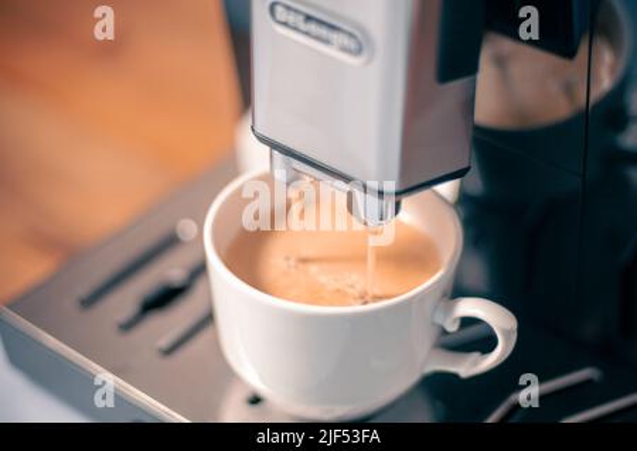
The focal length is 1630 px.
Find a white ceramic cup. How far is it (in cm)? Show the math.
Pixel: (346, 337)
Edge pixels: (215, 317), (515, 334)
Size in the image = sqrt((515 - 215)^2 + (334 - 317)^2) = 300 px
Physical size: about 11.1 cm
Distance from the camera = focal length * physical size / size in the image = 1630 * 11.1 / 300 = 60.3 cm
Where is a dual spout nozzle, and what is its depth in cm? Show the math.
Pixel: (357, 192)
Edge pixels: (271, 160), (397, 214)
Size in the image = sqrt((397 - 271)^2 + (214 - 160)^2) = 137 px
Physical size: about 4.6 cm
Distance from the camera = focal length * physical size / size in the image = 1630 * 4.6 / 137 = 54.7 cm
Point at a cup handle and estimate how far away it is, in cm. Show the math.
Pixel: (473, 358)
Edge pixels: (425, 372), (506, 308)
Size in the image = sqrt((506 - 425)^2 + (372 - 308)^2) = 103 px
Physical size: about 3.8 cm
Distance from the camera = focal length * physical size / size in the image = 1630 * 3.8 / 103 = 60.1 cm
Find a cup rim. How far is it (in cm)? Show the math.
Pixel: (310, 307)
Edge pixels: (205, 248), (452, 270)
Size in the image = sqrt((452 - 205)^2 + (270 - 248)^2) = 248 px
Physical size: about 9.1 cm
Distance from the camera = focal length * physical size / size in the image = 1630 * 9.1 / 248 = 59.8 cm
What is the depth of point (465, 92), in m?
0.533
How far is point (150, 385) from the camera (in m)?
0.642
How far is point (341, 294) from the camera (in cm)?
61.2
